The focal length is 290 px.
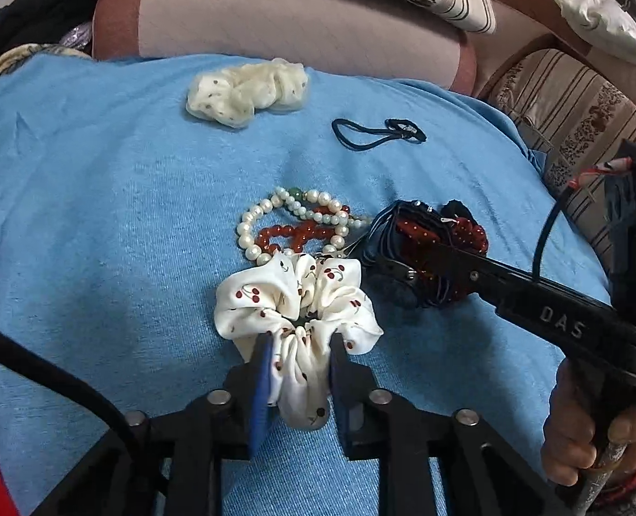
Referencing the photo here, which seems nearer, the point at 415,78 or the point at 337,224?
the point at 337,224

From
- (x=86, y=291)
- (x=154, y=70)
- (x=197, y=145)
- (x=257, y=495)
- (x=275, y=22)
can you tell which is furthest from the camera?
(x=275, y=22)

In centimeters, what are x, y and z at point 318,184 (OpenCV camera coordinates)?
(0.0, -5.6, 21.3)

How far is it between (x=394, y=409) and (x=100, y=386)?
134 millimetres

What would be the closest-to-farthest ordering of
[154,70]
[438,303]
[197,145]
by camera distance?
[438,303], [197,145], [154,70]

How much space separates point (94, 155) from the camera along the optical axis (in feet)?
0.550

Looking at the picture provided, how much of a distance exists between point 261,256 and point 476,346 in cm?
16.7

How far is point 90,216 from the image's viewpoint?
0.141 m

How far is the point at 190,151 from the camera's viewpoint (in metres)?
0.200

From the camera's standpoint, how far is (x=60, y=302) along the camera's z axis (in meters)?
0.111

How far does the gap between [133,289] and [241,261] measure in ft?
0.217

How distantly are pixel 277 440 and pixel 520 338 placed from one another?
0.717 feet

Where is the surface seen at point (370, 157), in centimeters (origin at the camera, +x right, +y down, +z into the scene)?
(5.1, -9.6, 26.0)

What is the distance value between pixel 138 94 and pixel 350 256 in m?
0.278

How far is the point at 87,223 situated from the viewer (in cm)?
13.9

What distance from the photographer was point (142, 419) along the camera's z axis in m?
0.061

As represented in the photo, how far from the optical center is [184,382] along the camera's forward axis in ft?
0.389

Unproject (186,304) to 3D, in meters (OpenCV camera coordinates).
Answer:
(-0.070, 0.025, 0.140)

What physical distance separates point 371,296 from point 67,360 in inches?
7.29

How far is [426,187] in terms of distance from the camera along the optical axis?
0.264 metres

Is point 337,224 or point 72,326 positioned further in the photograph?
point 337,224

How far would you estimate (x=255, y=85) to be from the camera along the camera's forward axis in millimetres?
226

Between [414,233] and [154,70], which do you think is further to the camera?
[154,70]
